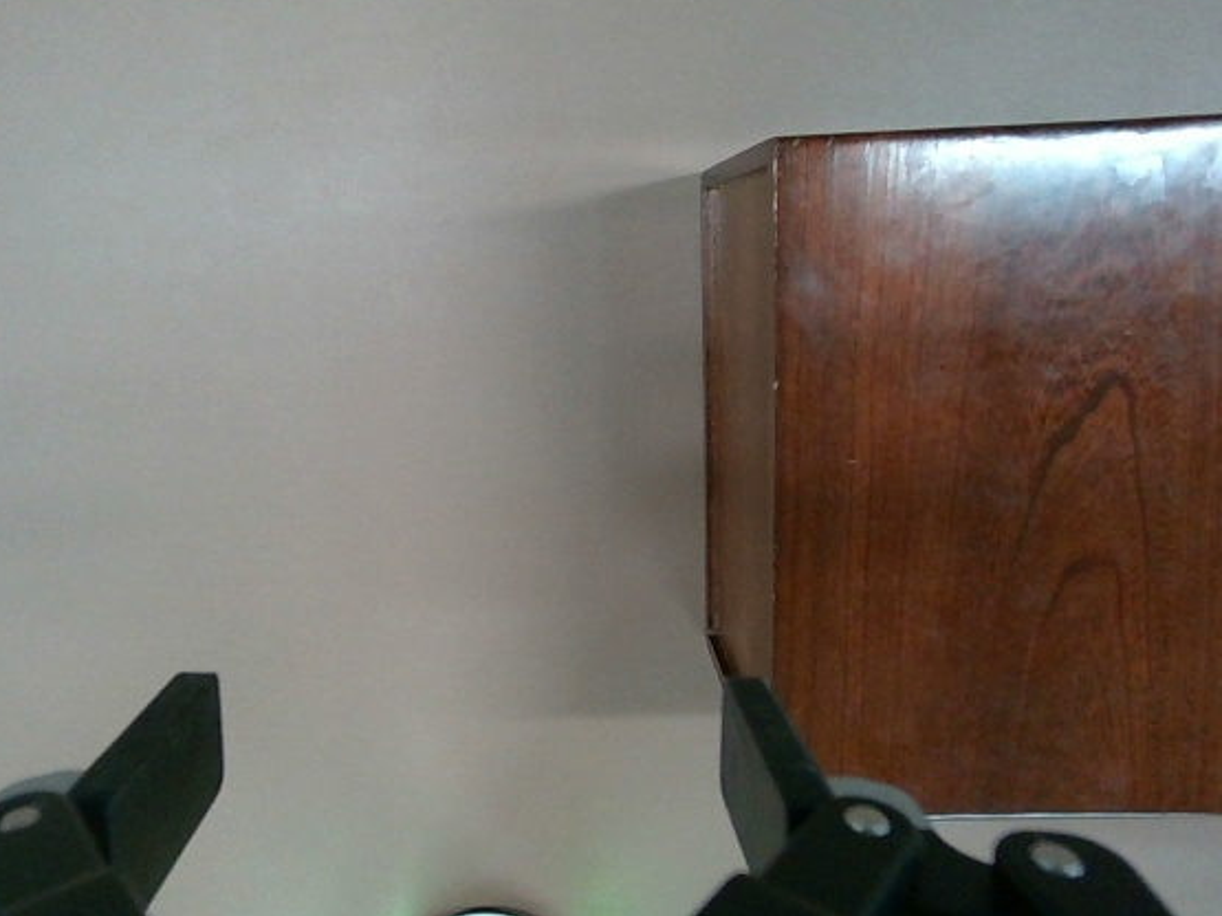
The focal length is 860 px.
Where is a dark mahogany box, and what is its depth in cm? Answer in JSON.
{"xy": [980, 459], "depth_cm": 40.1}
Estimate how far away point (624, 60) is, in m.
0.57
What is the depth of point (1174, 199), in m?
0.38
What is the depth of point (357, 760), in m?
0.68
